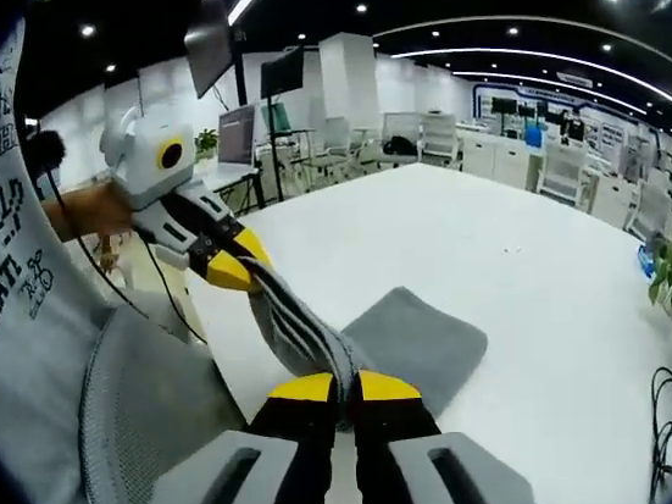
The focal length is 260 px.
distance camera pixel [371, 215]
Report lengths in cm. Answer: 72.0 cm
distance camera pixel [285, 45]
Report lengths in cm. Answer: 389.8 cm
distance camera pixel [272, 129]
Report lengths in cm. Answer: 187.8 cm
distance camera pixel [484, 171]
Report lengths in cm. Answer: 239.6 cm
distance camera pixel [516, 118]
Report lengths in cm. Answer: 407.8 cm
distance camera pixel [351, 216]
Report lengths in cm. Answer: 72.5 cm
